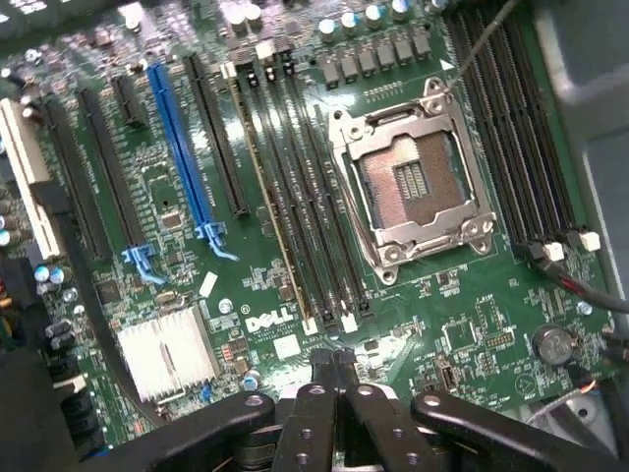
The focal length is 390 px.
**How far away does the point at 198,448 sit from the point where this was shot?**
8.3 centimetres.

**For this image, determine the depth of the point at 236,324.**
22.1 centimetres.

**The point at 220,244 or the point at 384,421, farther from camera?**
The point at 220,244.

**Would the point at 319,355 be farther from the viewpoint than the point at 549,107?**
No.

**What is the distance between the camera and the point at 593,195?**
21.3 centimetres.

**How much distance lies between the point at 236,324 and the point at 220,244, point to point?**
4.8 centimetres.

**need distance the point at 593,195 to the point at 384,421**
19.7 centimetres.

